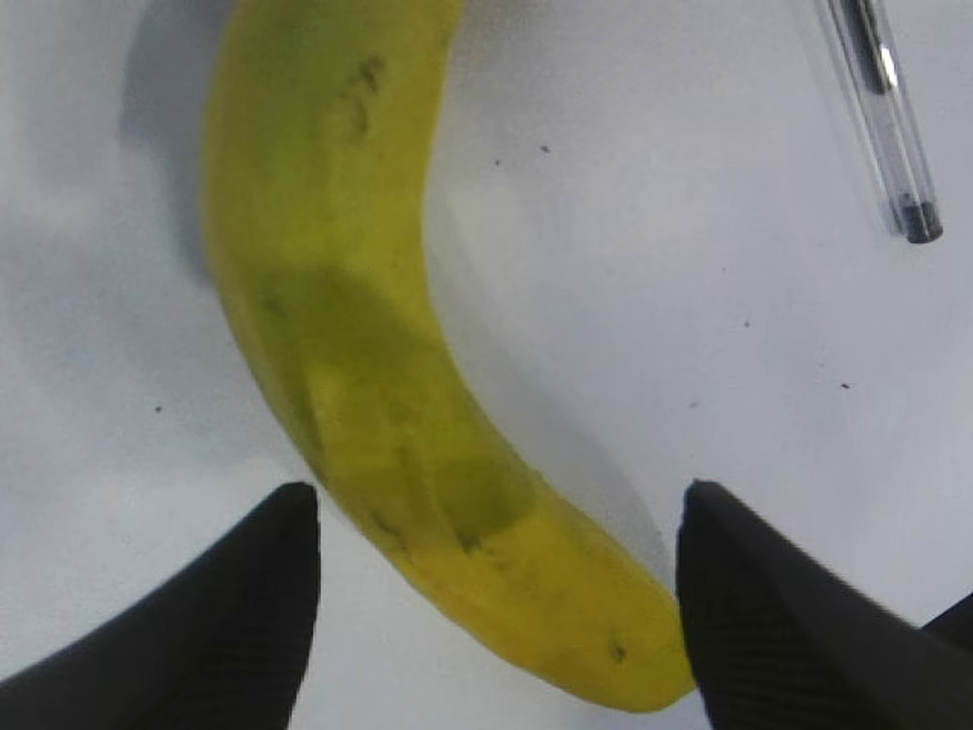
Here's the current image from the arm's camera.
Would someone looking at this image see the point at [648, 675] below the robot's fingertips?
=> Yes.
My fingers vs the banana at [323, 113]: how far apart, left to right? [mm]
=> 25 mm to the left.
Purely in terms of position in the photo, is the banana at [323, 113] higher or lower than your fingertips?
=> Higher.
